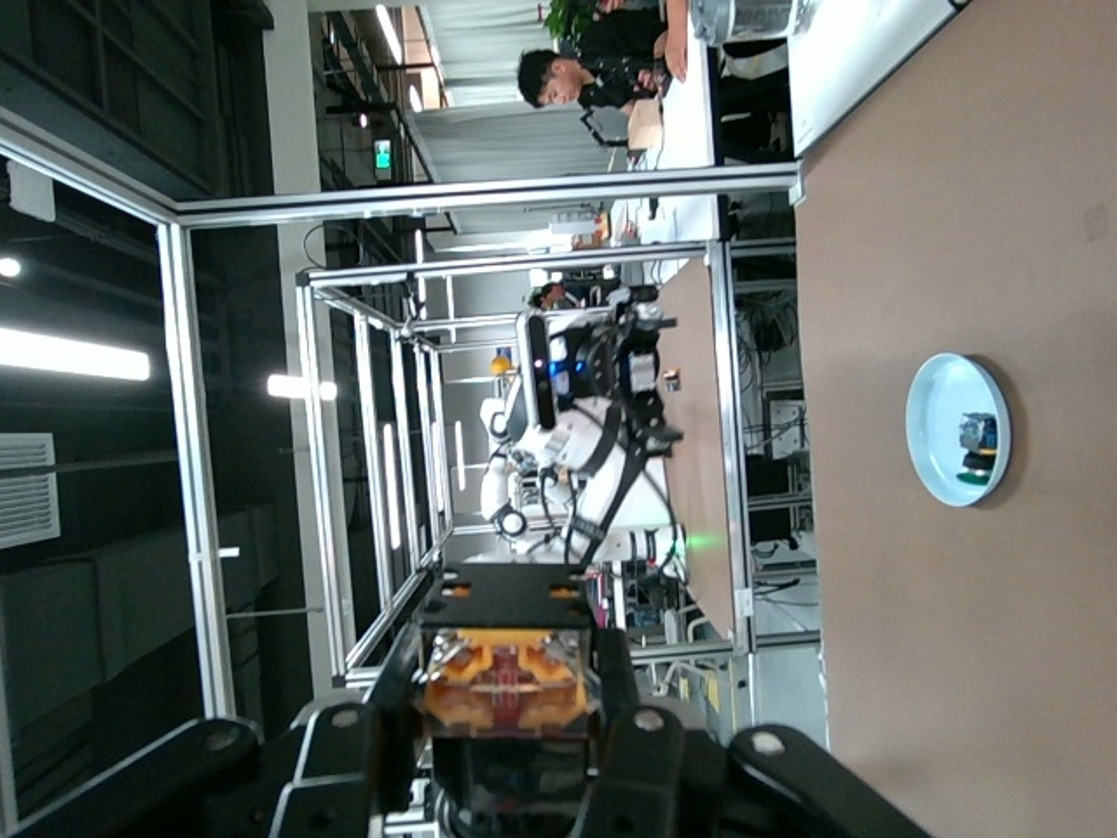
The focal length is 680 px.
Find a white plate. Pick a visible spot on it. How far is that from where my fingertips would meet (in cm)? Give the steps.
Where the fingertips would meet: pixel (518, 667), depth ~ 16.4 cm
White plate: pixel (952, 388), depth ~ 80.3 cm
Ahead = object depth - fingertip depth = 80.3 - 16.4 = 63.9 cm
Right of the fingertips ~ 47.7 cm
Down from the fingertips ~ -10.0 cm
Distance = sqrt(ahead**2 + right**2 + down**2) = sqrt(63.9**2 + 47.7**2 + (-10.0)**2) = 80.4 cm
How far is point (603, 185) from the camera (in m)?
1.255
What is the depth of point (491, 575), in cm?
16.8
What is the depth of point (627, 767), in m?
0.102
